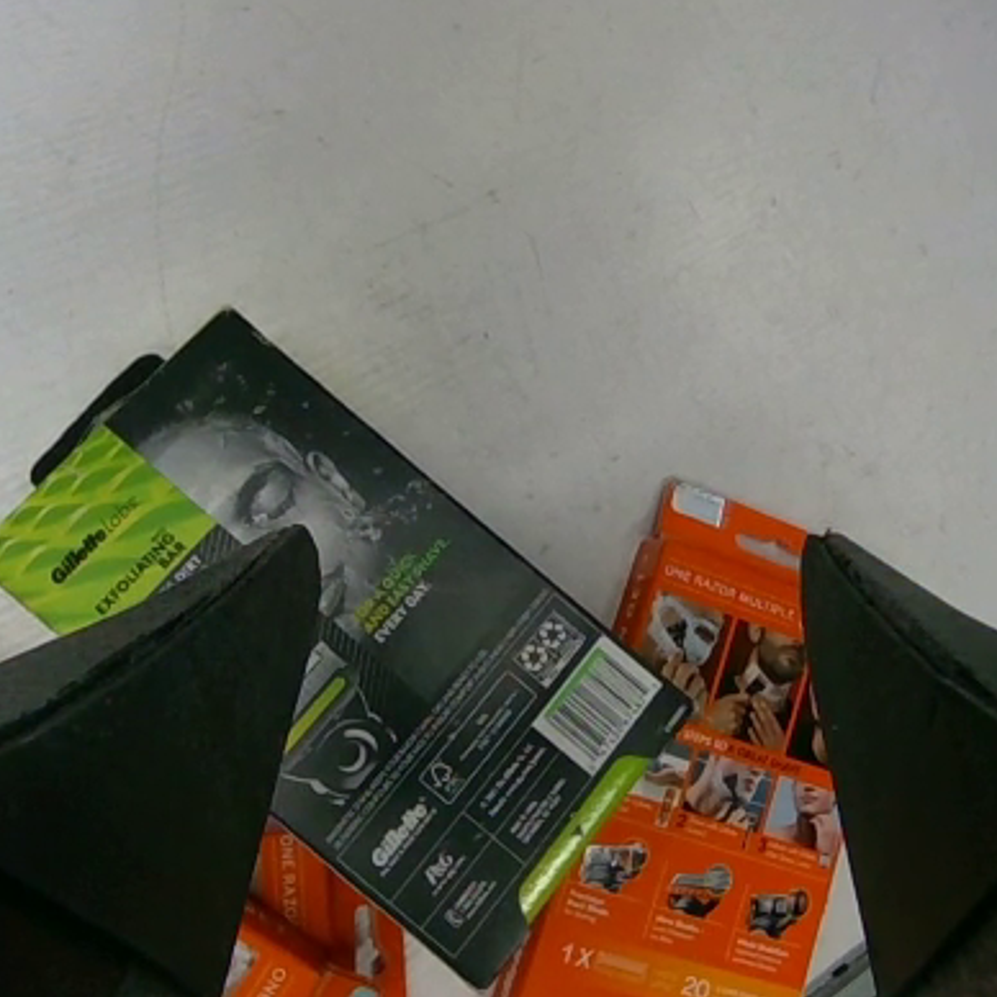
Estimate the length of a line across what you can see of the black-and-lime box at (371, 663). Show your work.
Physical size ≈ 17.6 cm
Edge pixels: (93, 428), (584, 843)
Size in the image = sqrt((584 - 93)^2 + (843 - 428)^2) = 643 px
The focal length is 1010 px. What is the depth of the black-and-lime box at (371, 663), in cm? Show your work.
Depth = focal length * physical size / size in the image = 1010 * 17.6 / 643 = 27.6 cm
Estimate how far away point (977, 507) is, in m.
0.420
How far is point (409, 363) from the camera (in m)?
0.359
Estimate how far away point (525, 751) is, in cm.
27.8
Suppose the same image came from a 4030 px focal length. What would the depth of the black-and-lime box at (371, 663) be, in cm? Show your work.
Depth = focal length * physical size / size in the image = 4030 * 17.6 / 643 = 110.3 cm
